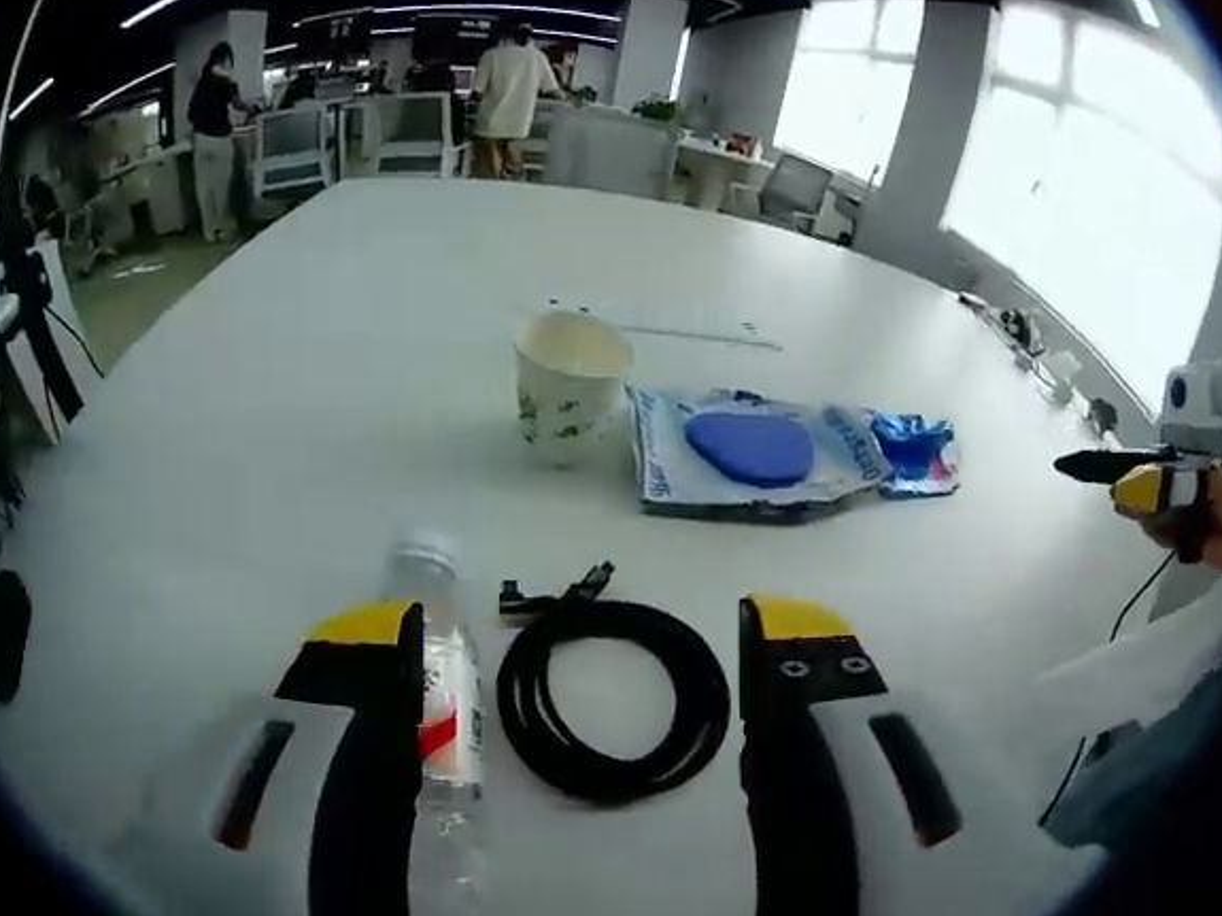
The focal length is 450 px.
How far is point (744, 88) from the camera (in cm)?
385.6
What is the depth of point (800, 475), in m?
0.296
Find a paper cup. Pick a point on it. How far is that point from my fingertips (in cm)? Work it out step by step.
Where the fingertips would meet: pixel (573, 581), depth ~ 12.4 cm
Paper cup: pixel (579, 347), depth ~ 28.1 cm
Forward = object depth - fingertip depth = 28.1 - 12.4 = 15.7 cm
Right of the fingertips ~ 0.0 cm
Down from the fingertips ~ -8.9 cm
Straight-line distance = sqrt(forward**2 + right**2 + down**2) = sqrt(15.7**2 + 0.0**2 + (-8.9)**2) = 18.0 cm
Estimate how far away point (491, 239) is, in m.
0.588
